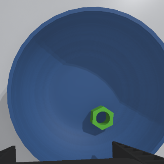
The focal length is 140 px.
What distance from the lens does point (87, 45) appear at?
14.4cm

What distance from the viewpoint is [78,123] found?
0.14 meters

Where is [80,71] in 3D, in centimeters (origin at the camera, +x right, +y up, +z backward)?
(-0.2, 1.1, -14.8)

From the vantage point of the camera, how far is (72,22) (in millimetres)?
123

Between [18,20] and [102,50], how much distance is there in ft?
0.30

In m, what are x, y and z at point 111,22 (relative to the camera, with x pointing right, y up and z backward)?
(0.023, 0.049, -0.128)

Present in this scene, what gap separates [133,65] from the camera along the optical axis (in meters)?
0.14

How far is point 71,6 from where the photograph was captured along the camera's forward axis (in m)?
0.15

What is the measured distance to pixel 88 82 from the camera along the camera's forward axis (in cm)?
14.8

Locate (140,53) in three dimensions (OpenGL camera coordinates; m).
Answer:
(0.050, 0.024, -0.138)

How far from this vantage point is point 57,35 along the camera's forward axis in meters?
0.13

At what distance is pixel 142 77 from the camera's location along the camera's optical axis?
144 mm

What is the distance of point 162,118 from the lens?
0.418ft
